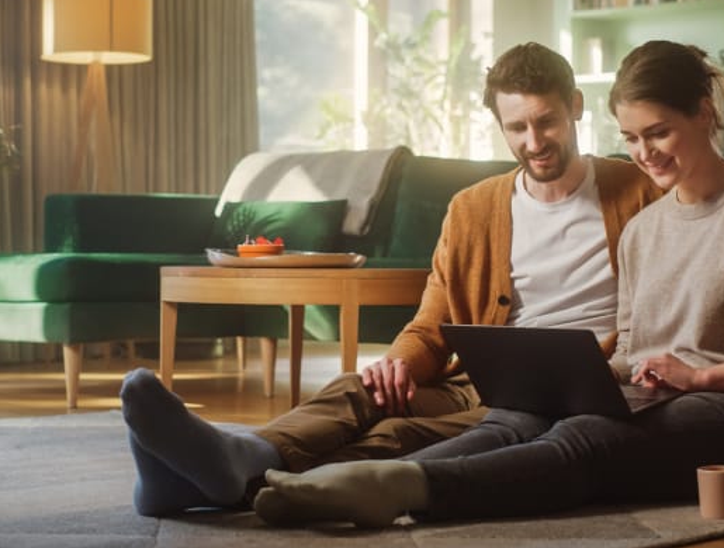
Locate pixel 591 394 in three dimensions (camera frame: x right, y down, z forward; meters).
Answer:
(0.34, 0.18, 2.33)

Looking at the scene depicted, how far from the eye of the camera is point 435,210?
4968 millimetres

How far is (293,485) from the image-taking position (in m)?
2.10

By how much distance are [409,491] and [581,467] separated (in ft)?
0.96

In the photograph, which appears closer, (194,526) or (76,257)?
(194,526)

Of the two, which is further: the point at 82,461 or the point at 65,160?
the point at 65,160

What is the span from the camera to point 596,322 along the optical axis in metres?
2.62

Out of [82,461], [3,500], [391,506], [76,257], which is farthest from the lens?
[76,257]

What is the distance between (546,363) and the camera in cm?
234

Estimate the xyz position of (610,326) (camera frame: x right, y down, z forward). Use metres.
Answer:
(0.42, 0.09, 2.62)

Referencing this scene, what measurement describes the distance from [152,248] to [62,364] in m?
1.02

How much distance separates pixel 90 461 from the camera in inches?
122

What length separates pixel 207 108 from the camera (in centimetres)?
704

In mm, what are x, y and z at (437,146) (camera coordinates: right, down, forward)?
(392, -657, 8108)

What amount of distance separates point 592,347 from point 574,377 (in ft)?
0.33

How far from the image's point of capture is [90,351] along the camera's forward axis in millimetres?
6600

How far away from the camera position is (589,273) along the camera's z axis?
2.64 meters

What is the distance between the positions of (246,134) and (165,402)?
17.0 feet

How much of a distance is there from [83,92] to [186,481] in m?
4.29

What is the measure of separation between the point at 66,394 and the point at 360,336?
0.96 m

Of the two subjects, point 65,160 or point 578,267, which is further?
point 65,160

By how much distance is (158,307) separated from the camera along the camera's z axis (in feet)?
15.3

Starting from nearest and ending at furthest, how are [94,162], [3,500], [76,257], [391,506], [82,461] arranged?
1. [391,506]
2. [3,500]
3. [82,461]
4. [76,257]
5. [94,162]
